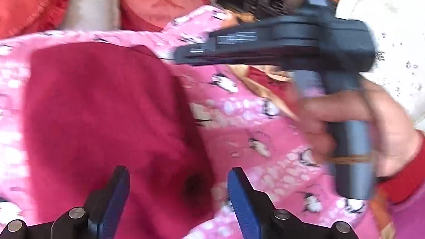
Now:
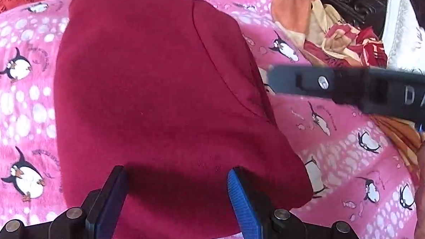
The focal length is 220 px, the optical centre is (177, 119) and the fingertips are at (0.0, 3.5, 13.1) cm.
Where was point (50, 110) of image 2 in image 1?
[19, 152]
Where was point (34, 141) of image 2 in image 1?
[8, 179]
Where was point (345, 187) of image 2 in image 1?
[282, 202]
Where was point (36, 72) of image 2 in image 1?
[5, 118]
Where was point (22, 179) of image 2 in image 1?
[0, 213]
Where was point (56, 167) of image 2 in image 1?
[30, 201]
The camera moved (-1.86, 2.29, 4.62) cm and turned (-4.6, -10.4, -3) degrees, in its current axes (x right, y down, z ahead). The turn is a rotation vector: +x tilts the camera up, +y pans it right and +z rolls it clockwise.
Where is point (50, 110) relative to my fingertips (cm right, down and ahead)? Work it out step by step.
Match in image 1: (19, 152)
Lens distortion: too large to triangulate
Depth by eye ≈ 20.7 cm
Right of the camera ≈ -13.6 cm
Down from the camera ≈ -1.0 cm
Offset = (right, down, depth) − fingertips = (-13.6, -1.0, 20.7) − (0.0, 3.5, 13.1) = (-13.6, -4.5, 7.6) cm
Between the fingers? no
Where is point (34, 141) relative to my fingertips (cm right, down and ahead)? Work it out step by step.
Match in image 1: (8, 179)
Lens distortion: too large to triangulate
Depth by eye ≈ 19.5 cm
Right of the camera ≈ -15.1 cm
Down from the camera ≈ 2.3 cm
Offset = (right, down, depth) − fingertips = (-15.1, 2.3, 19.5) − (0.0, 3.5, 13.1) = (-15.1, -1.2, 6.4) cm
Between the fingers? no
